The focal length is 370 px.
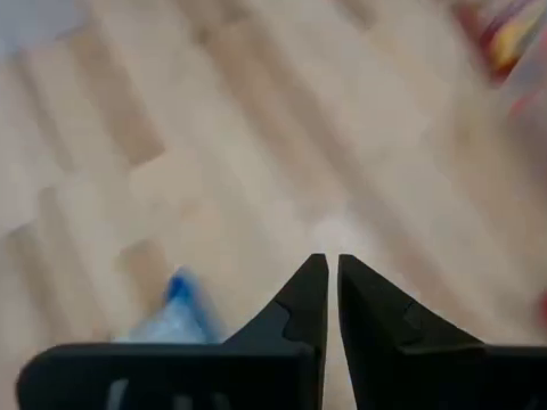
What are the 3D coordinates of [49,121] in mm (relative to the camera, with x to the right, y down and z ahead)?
(-240, -90, 413)

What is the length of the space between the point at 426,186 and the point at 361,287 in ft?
1.059

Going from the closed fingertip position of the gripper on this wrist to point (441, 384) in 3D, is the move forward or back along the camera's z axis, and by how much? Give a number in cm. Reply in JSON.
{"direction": "back", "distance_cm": 6.4}

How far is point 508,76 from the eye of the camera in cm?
39.0

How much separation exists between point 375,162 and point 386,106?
0.071 m

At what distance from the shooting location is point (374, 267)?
34.5cm

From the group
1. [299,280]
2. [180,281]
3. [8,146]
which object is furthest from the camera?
[8,146]

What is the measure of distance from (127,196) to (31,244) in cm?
9.7

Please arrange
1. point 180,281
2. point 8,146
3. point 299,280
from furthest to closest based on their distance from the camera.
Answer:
point 8,146 → point 180,281 → point 299,280

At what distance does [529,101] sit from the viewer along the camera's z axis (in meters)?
0.368

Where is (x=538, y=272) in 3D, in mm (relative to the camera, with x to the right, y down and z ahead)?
(255, 65, 335)

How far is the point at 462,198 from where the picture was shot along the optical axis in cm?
36.3

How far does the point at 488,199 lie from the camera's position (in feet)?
1.185

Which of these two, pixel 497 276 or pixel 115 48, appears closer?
pixel 497 276

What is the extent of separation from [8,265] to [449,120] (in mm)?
467

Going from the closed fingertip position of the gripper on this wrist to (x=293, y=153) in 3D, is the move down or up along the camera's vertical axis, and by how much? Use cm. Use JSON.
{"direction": "up", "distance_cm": 7.3}

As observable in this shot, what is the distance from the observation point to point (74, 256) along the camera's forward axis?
0.361 m

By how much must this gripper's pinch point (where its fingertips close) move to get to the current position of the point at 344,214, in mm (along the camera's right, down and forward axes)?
(53, -9, 255)

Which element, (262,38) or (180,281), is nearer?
(180,281)

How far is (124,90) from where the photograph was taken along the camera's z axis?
0.423 metres

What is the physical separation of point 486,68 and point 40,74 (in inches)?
20.18

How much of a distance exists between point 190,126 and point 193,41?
0.117 metres

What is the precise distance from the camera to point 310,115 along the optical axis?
1.322 feet

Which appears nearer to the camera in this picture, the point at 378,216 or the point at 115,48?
the point at 378,216

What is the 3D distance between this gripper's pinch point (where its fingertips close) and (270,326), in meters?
0.048

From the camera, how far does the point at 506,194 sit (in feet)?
1.190

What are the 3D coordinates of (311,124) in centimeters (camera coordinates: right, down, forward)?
(4.2, -8.7, 39.9)
